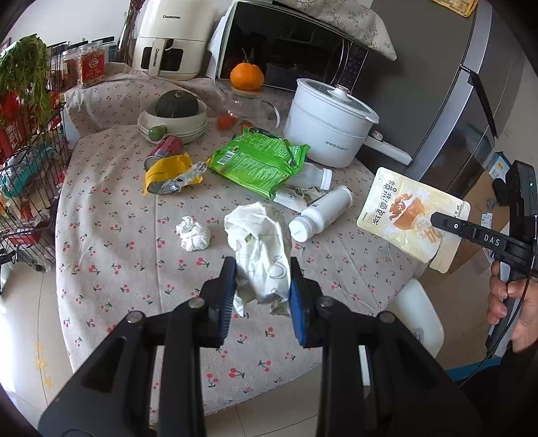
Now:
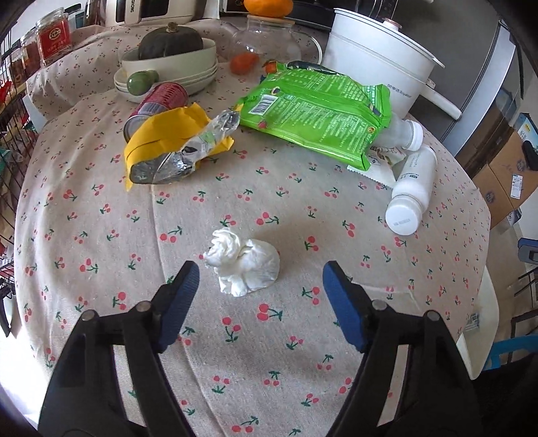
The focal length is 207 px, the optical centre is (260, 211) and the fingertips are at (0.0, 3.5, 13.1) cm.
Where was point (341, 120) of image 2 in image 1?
[265, 170]
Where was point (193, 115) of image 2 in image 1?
[184, 160]
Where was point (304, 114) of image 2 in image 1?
[246, 165]
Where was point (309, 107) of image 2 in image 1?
[251, 161]
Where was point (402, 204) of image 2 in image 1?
[297, 221]
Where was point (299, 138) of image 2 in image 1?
[239, 180]
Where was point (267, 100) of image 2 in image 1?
[229, 155]
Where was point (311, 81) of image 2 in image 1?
[259, 143]
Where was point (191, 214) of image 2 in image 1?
[175, 213]
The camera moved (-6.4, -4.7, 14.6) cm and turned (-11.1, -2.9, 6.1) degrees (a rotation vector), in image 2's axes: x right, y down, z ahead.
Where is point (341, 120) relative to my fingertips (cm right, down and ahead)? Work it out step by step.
Same point in image 1: (265, 170)
Lens distortion: too large to triangulate
Depth ≈ 17.9 cm
Right of the camera ≈ 8.0 cm
Down from the camera ≈ -9.1 cm
Offset = (right, down, depth) - fingertips = (8.0, -9.1, 17.9) - (0.0, 3.5, 13.1) = (8.0, -12.6, 4.8) cm
Between the fingers? no
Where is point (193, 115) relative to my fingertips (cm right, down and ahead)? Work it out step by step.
Same point in image 1: (184, 160)
Lens distortion: too large to triangulate
Depth ≈ 17.6 cm
Right of the camera ≈ -6.4 cm
Down from the camera ≈ -9.2 cm
Offset = (right, down, depth) - fingertips = (-6.4, -9.2, 17.6) - (0.0, 3.5, 13.1) = (-6.4, -12.7, 4.5) cm
Between the fingers? no
